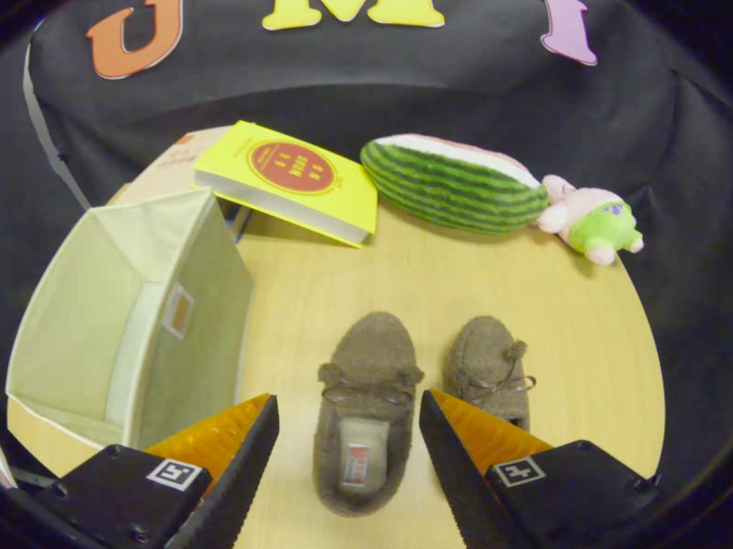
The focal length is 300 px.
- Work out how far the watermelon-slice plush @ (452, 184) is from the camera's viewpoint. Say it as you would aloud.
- Three hundred seventy-two millimetres.
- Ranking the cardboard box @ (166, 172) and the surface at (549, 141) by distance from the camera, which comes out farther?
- The surface at (549, 141).
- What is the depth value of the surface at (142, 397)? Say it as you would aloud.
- One hundred sixteen millimetres.
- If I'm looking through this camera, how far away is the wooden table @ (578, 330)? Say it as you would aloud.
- Three hundred forty-three millimetres.
